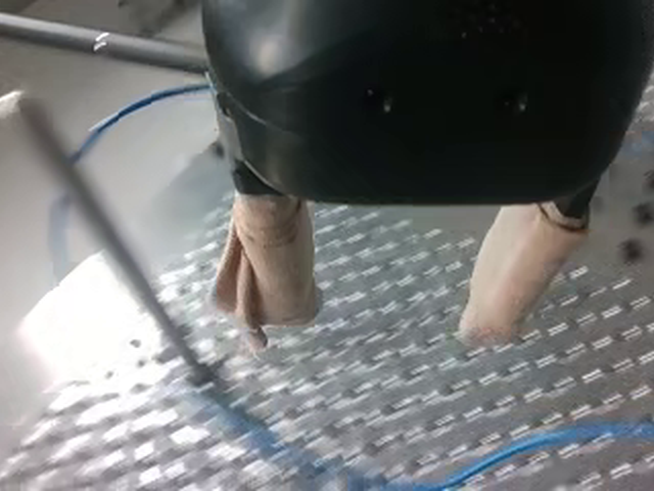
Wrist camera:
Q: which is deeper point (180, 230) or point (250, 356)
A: Point (180, 230)
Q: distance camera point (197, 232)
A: 15.1 inches
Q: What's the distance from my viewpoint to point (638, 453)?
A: 9.5 inches
